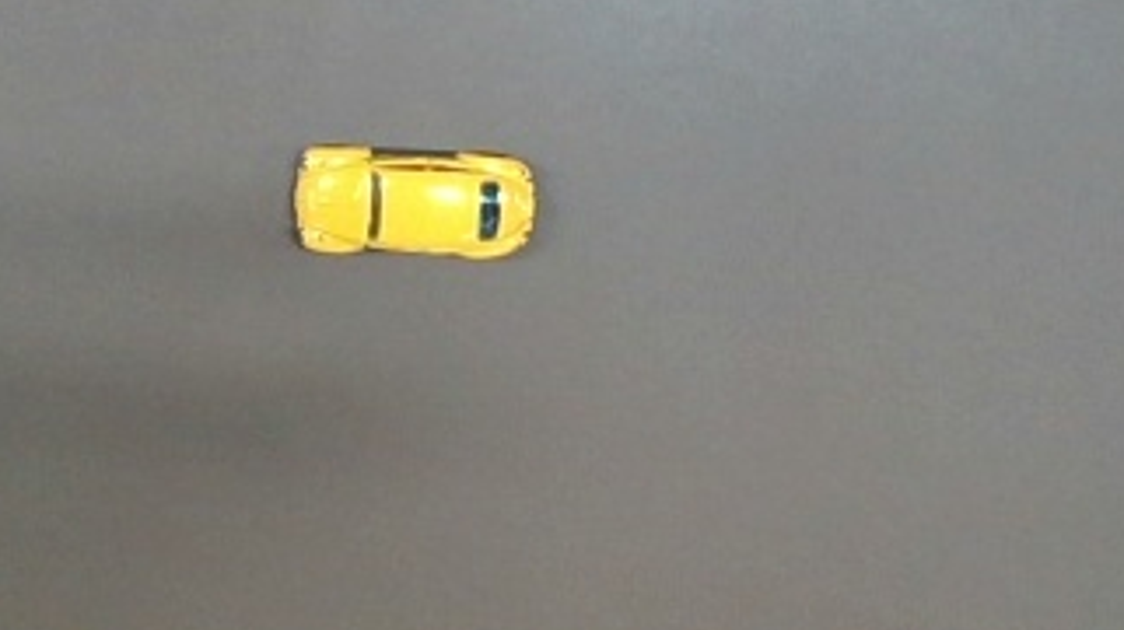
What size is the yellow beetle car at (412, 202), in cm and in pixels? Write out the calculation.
True size ≈ 10.6 cm
Opposite edges: (292, 197), (536, 208)
Size in the image = √((536 - 292)² + (208 - 197)²) = 244 px
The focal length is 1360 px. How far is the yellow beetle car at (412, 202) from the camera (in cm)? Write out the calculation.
Distance = focal length × true size / size in the image = 1360 × 10.6 / 244 = 59.1 cm
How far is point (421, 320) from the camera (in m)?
0.62
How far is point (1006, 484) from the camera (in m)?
0.64
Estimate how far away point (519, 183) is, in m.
0.59
